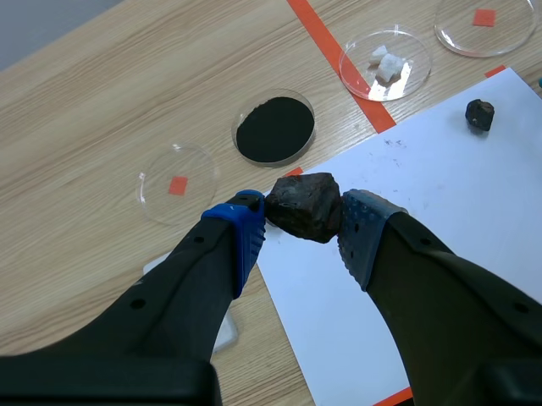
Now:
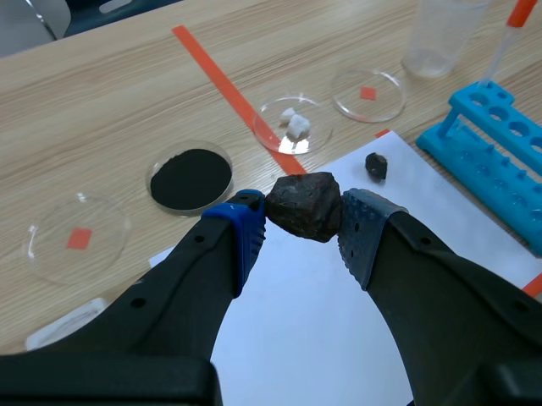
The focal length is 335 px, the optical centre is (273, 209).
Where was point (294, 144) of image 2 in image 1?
[385, 88]
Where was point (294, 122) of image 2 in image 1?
[384, 63]
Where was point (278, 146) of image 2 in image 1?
[365, 92]
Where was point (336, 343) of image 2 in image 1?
hidden
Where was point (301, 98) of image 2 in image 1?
[396, 31]
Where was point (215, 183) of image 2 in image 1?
[297, 134]
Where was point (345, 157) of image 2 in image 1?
[443, 104]
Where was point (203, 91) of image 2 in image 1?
[289, 30]
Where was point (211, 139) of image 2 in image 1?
[295, 86]
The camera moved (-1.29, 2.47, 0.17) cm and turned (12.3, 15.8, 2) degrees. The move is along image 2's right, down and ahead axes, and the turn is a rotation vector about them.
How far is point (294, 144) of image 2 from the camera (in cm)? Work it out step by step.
In image 1: (385, 88)
Lens distortion: small
Without the rotation = (385, 88) rotated by (-12.3, -15.8, -2) degrees = (283, 167)
Shift in y = 167 − 144 = 23 px
Pixels from centre = 167 − 209 = -42 px
Depth = (focal length × move down − pixels from centre × move ahead) ÷ shift = (335 × 2.47 − (-42) × 0.17) ÷ 23 = (827.45 − (-7.14)) ÷ 23 = 834.59 ÷ 23 = 36.3 cm
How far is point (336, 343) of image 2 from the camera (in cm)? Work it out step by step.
In image 1: hidden, so can't triangulate
Depth by eye ≈ 26.2 cm
